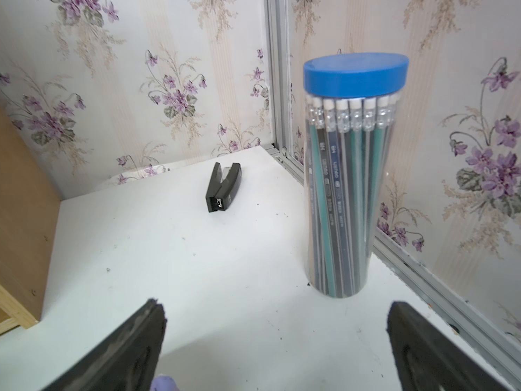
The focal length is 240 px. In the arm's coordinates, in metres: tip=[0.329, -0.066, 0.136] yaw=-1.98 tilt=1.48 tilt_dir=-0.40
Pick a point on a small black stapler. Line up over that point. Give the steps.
Small black stapler: at (223, 188)
Going straight down, the gripper lands: below the picture
Offset right in the picture ≈ -0.087 m
Offset up in the picture ≈ 0.259 m
Picture right, in the arm's axes = (cos(yaw), sin(yaw)) = (cos(-1.98), sin(-1.98)) = (-0.398, -0.917)
Picture up, in the arm's axes = (-sin(yaw), cos(yaw)) = (0.917, -0.398)
Move = offset right × picture right + offset up × picture up = -0.087 × (-0.398, -0.917) + 0.259 × (0.917, -0.398) = (0.272, -0.023) m
New position = tip + move = (0.329, -0.066) + (0.272, -0.023) = (0.601, -0.089) m
Length of the move = √(0.272² + (-0.023)²) = 0.273 m
Lined up already (within 0.02 m)? 0.273 ≥ 0.02, so no
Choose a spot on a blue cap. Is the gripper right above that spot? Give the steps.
Blue cap: at (356, 76)
Going straight down, the gripper lands: below the picture
Offset right in the picture ≈ 0.056 m
Offset up in the picture ≈ 0.102 m
Picture right, in the arm's axes = (cos(yaw), sin(yaw)) = (cos(-1.98), sin(-1.98)) = (-0.398, -0.917)
Picture up, in the arm's axes = (-sin(yaw), cos(yaw)) = (0.917, -0.398)
Move = offset right × picture right + offset up × picture up = 0.056 × (-0.398, -0.917) + 0.102 × (0.917, -0.398) = (0.071, -0.092) m
New position = tip + move = (0.329, -0.066) + (0.071, -0.092) = (0.400, -0.158) m
Length of the move = √(0.071² + (-0.092)²) = 0.116 m
Lined up (within 0.02 m)? 0.116 ≥ 0.02, so no
